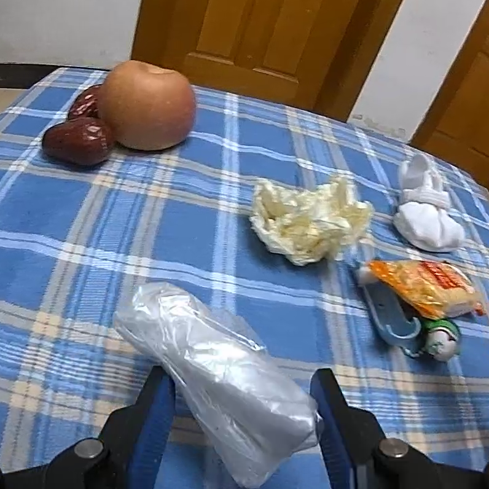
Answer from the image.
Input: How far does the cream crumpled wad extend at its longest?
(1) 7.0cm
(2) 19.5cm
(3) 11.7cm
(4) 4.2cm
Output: 1
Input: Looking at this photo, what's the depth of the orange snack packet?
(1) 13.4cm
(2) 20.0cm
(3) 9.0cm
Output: 2
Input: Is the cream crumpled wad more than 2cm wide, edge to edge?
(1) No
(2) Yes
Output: 2
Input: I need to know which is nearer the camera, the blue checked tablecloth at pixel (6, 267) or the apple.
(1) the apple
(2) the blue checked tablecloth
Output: 2
